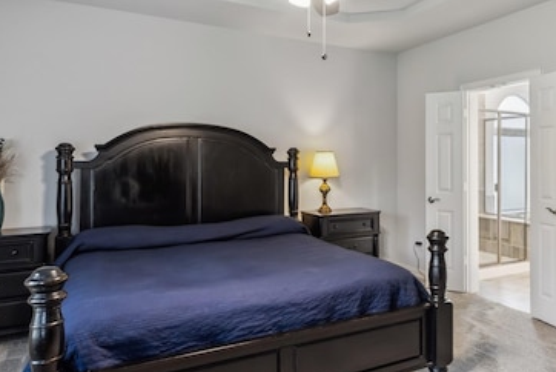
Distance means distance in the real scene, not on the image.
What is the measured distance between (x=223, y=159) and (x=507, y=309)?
114 inches

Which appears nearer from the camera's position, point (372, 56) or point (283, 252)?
point (283, 252)

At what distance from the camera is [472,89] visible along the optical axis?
4.22m

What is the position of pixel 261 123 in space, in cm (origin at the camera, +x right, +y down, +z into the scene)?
(-14, -63, 468)

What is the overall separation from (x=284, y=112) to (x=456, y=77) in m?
1.81

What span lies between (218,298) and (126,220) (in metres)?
2.05

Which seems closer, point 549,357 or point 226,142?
point 549,357

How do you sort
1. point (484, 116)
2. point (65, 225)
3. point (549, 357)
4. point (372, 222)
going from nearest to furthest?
point (549, 357) → point (65, 225) → point (372, 222) → point (484, 116)

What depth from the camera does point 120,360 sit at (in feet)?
6.70

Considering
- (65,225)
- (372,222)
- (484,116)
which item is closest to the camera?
(65,225)

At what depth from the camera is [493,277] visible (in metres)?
5.03

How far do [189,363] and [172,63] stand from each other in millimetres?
3001

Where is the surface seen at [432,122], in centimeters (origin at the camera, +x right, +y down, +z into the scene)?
(163, -67, 460)

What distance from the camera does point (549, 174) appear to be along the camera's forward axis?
3.38 meters

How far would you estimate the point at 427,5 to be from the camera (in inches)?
147

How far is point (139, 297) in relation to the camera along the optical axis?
228cm

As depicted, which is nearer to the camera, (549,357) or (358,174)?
(549,357)

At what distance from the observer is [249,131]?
463 centimetres

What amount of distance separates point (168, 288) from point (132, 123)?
2238mm

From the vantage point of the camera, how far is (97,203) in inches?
157

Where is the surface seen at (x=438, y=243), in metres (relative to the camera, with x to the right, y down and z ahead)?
(0.97, 0.35, 2.66)

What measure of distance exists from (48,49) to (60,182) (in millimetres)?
1099

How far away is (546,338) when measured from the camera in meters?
3.14
